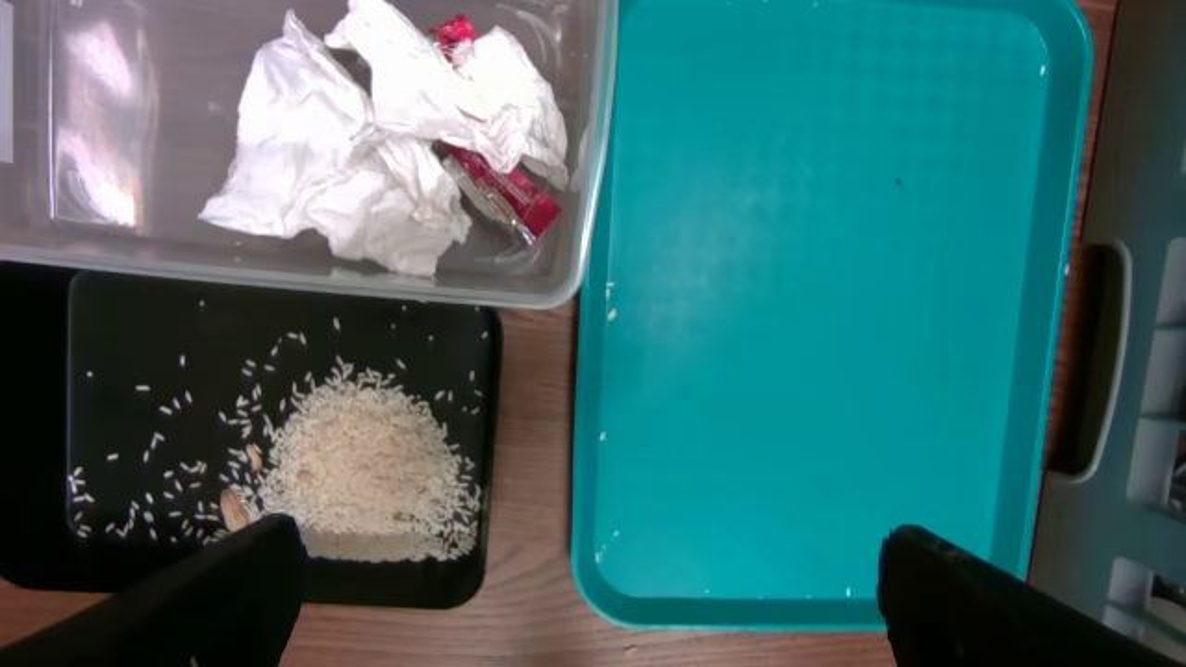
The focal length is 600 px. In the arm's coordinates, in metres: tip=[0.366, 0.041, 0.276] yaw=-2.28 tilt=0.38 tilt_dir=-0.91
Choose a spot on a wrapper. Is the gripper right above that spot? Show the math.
Wrapper: pixel (495, 186)
Spot straight below the gripper: (558, 349)
Error right in the picture ≈ -0.035 m
Error up in the picture ≈ 0.093 m
Picture right, in the arm's axes = (cos(yaw), sin(yaw)) = (cos(-2.28), sin(-2.28)) = (-0.651, -0.759)
Picture up, in the arm's axes = (-sin(yaw), cos(yaw)) = (0.759, -0.651)
Move = error right × picture right + error up × picture up = -0.035 × (-0.651, -0.759) + 0.093 × (0.759, -0.651) = (0.093, -0.034) m
New position = tip + move = (0.366, 0.041) + (0.093, -0.034) = (0.459, 0.007) m
Distance to move = √(0.093² + (-0.034)²) = 0.099 m
Lined up (within 0.02 m)? 0.099 ≥ 0.02, so no
